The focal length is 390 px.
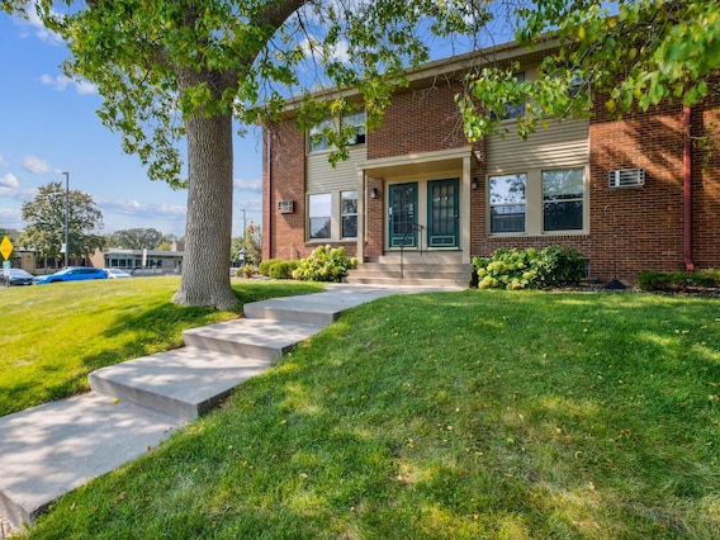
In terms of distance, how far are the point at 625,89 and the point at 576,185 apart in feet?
25.0

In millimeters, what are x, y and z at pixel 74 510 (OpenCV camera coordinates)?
(-1498, 1258, 2056)

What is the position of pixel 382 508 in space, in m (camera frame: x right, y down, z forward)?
(0.11, 1.14, 1.88)

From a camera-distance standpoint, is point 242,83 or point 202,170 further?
point 202,170

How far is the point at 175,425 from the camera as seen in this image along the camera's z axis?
115 inches

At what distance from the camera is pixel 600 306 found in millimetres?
4530

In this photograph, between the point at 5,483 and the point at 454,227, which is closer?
the point at 5,483

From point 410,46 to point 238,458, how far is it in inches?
275

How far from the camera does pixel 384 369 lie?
3195mm

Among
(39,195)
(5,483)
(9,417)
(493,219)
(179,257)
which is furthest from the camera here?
(179,257)

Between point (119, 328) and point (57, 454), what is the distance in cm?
256

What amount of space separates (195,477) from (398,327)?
7.54 ft

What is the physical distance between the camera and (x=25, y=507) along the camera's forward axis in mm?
2066

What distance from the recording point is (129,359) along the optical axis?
13.6ft

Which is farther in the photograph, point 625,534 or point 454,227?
point 454,227

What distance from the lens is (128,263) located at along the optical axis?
49.8 meters

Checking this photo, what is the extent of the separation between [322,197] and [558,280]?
7.11 m

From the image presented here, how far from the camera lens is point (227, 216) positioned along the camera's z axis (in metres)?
5.56

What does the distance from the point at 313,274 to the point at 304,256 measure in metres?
2.42

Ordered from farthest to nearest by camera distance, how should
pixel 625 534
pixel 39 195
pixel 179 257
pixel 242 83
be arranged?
pixel 179 257
pixel 39 195
pixel 242 83
pixel 625 534

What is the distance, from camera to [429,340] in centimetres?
362

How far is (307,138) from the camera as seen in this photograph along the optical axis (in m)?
12.2

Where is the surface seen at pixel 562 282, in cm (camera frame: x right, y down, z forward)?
(388, 23, 761)
